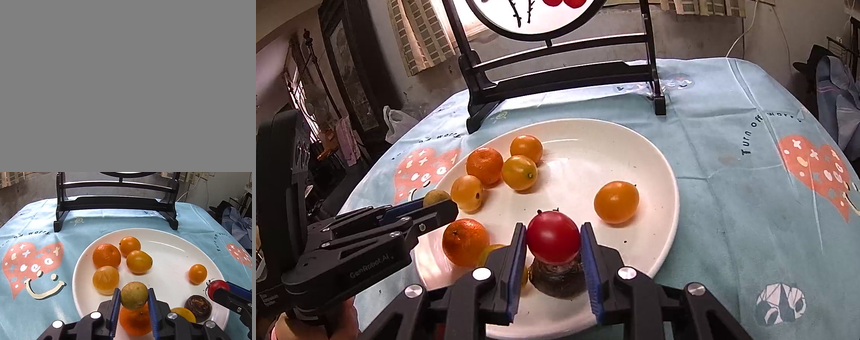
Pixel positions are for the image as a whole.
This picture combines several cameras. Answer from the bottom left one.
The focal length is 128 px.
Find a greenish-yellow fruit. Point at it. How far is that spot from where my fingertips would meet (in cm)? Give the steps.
Where the fingertips would meet: at (133, 292), depth: about 13.1 cm
Greenish-yellow fruit: at (134, 296), depth: about 10.7 cm
Ahead = object depth - fingertip depth = 10.7 - 13.1 = -2.4 cm
Right of the fingertips: about 0.1 cm
Down from the fingertips: about -0.3 cm
Distance = sqrt(ahead^2 + right^2 + down^2) = sqrt((-2.4)^2 + 0.1^2 + (-0.3)^2) = 2.4 cm
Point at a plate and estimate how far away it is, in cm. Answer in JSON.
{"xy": [175, 243], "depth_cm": 27.3}
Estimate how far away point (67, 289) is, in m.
0.176
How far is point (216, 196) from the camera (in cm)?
101.3
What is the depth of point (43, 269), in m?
0.187
